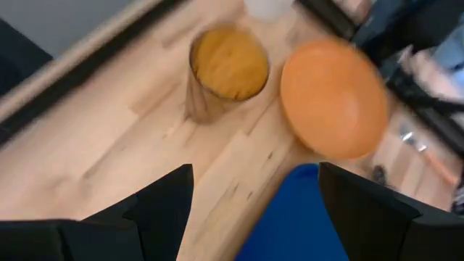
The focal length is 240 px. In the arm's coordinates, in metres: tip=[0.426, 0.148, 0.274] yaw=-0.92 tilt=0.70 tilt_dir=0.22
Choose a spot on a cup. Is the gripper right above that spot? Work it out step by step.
Cup: pixel (228, 69)
Where the gripper would land: (182, 192)
Gap right in the picture ≈ 0.033 m
Gap up in the picture ≈ 0.148 m
Picture right, in the arm's axes = (cos(yaw), sin(yaw)) = (cos(-0.92), sin(-0.92)) = (0.606, -0.796)
Picture up, in the arm's axes = (-sin(yaw), cos(yaw)) = (0.796, 0.606)
Move = gap right * picture right + gap up * picture up = 0.033 * (0.606, -0.796) + 0.148 * (0.796, 0.606) = (0.138, 0.063) m
New position = tip + move = (0.426, 0.148) + (0.138, 0.063) = (0.564, 0.211) m
Distance to move = sqrt(0.138^2 + 0.063^2) = 0.152 m
Lined up (within 0.02 m)? 0.152 >= 0.02, so no
